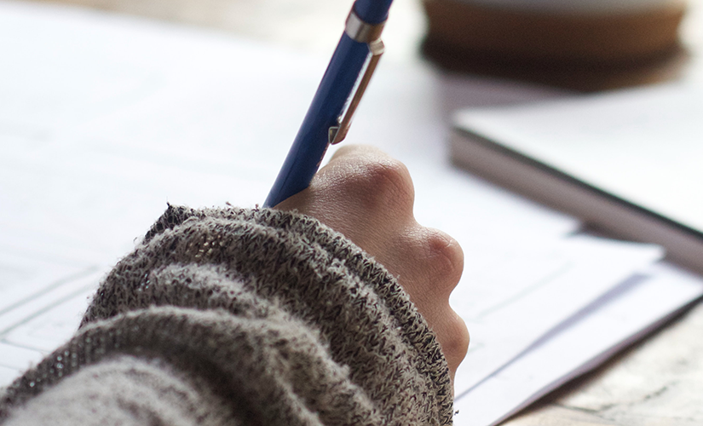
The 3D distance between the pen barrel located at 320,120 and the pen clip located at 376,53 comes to 28 millimetres.
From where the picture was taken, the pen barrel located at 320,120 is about 325 millimetres away.
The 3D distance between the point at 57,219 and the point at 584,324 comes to 243 millimetres.
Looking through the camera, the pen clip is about 316 millimetres away.
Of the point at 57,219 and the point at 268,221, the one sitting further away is the point at 57,219.
